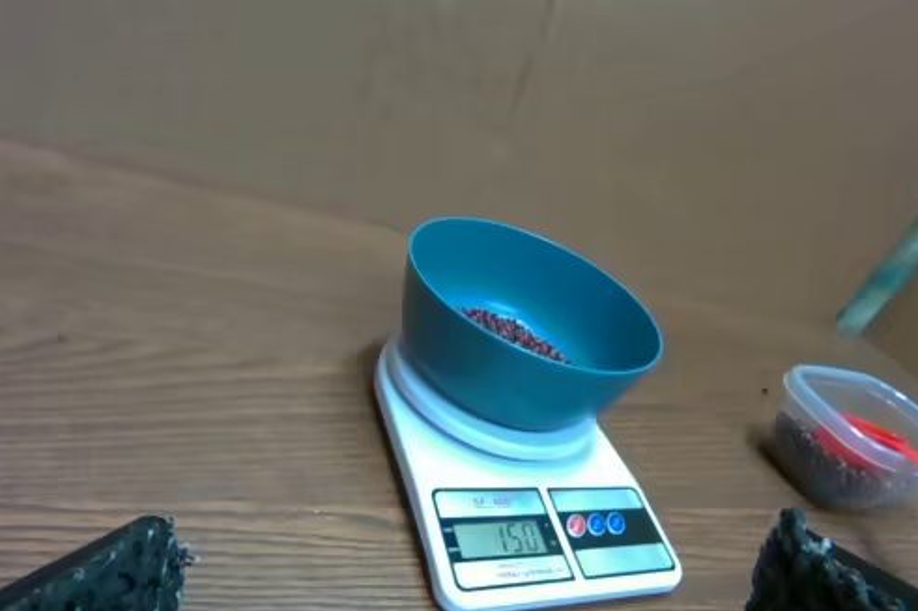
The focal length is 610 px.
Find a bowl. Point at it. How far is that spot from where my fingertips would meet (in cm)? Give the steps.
Where the fingertips would meet: at (472, 551), depth ≈ 9.5 cm
Bowl: at (522, 350), depth ≈ 30.0 cm
Ahead = object depth - fingertip depth = 30.0 - 9.5 = 20.5 cm
Right of the fingertips ≈ 2.2 cm
Down from the fingertips ≈ -2.7 cm
Distance = sqrt(ahead^2 + right^2 + down^2) = sqrt(20.5^2 + 2.2^2 + (-2.7)^2) = 20.8 cm
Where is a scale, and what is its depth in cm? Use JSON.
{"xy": [522, 542], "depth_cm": 31.4}
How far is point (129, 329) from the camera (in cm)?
35.8
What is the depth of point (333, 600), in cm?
26.5
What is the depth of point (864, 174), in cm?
81.6
